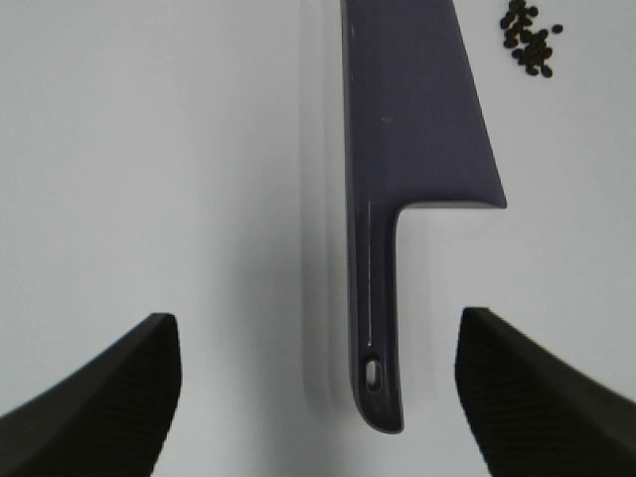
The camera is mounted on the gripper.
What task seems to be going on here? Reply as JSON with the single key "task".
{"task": "possibly sweeping up small dark pieces with a dustpan-like tool"}

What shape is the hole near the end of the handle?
A small elongated oval

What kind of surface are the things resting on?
A plain, pale grey or white surface

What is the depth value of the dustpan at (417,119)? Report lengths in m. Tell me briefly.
0.363 m from the camera.

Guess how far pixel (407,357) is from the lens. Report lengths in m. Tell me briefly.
The depth is 0.331 m.

